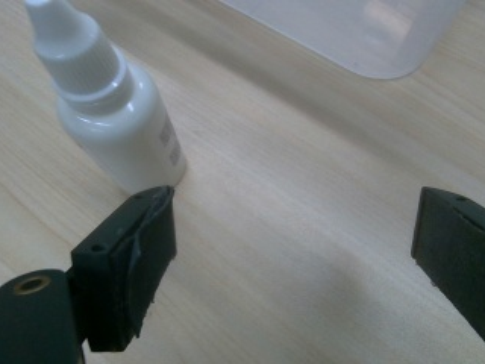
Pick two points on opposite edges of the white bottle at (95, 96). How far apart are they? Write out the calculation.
Actual size ≈ 2.7 cm
Edge pixels: (65, 128), (129, 63)
Size in the image = √((129 − 65)² + (128 − 63)²) = 91 px
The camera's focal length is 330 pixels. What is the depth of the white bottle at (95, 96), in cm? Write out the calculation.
Distance = focal length × actual size / size in the image = 330 × 2.7 / 91 = 9.8 cm
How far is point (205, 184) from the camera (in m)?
0.143
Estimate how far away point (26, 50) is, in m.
0.167
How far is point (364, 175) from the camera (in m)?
0.146
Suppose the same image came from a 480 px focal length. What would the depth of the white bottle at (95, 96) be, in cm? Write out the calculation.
Distance = focal length × actual size / size in the image = 480 × 2.7 / 91 = 14.2 cm
